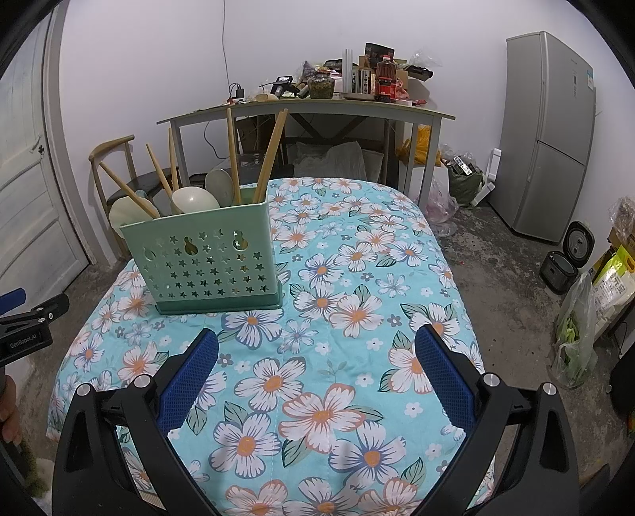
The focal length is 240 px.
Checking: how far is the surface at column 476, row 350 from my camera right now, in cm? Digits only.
24.4

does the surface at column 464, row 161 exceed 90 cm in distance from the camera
yes

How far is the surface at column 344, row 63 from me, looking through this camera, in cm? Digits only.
97.1

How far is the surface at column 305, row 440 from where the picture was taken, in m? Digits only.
0.179

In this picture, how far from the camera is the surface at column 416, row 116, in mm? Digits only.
646

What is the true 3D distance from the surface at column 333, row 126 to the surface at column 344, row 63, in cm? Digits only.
63.6

